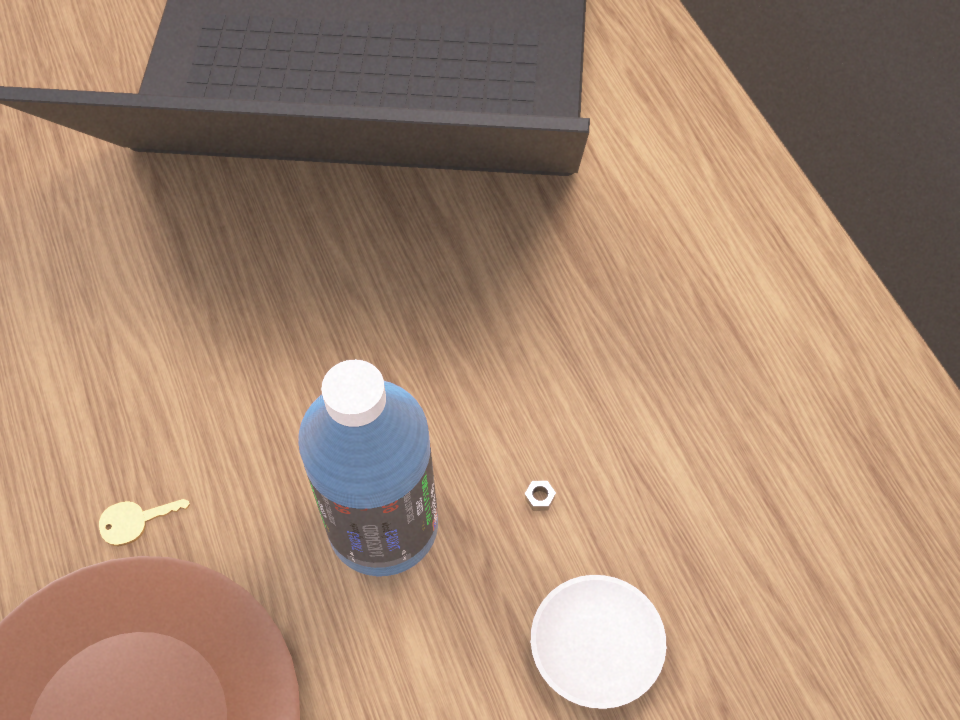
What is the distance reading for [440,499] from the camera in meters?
0.708

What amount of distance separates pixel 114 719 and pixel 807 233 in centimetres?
54.8

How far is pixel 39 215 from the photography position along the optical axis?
2.698ft

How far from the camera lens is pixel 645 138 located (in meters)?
0.853

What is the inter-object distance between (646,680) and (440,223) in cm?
34.9

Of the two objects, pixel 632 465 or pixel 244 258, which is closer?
pixel 632 465

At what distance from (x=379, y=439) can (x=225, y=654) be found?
0.593 feet

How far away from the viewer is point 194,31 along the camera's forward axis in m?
0.897

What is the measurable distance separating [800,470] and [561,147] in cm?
24.9

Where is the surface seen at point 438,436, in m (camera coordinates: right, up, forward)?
(-0.026, -0.049, 0.730)

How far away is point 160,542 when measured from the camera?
27.40 inches

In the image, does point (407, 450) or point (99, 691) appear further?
point (99, 691)

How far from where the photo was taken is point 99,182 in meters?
0.837

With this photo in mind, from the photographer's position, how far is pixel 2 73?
2.929 feet

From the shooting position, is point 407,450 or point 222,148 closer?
point 407,450

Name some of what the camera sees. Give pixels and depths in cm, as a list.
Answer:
- key [132, 520]: 70.0 cm
- bowl [598, 641]: 65.8 cm

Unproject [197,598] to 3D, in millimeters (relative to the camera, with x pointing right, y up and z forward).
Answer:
(-164, -138, 665)

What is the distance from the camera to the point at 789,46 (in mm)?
1030
